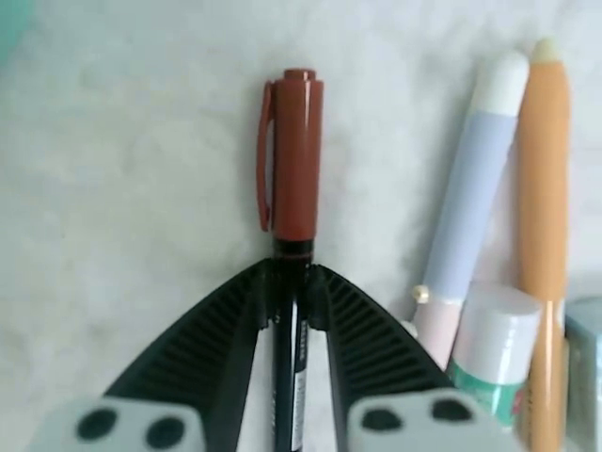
Q1. Estimate the real-world distance between the green-and-white stick located at 490,344 and the brown-capped pen located at 293,160.
A1. 76 mm

Q2. Compute the depth of the lilac pen located at 470,198 in camera coordinates.
A2. 116 mm

Q3. What's the camera's distance to the orange pencil located at 546,188?
A3. 117 mm

Q4. Please report the distance between the lens and the brown-capped pen located at 293,160.
A4. 113 mm

Q5. What's the 3D distance the orange pencil located at 546,188 to the lilac pen located at 470,198?
A5. 21 mm

Q6. is the spot at pixel 250,285 further away than 300 mm from cam
Reply YES or NO.
A6. NO

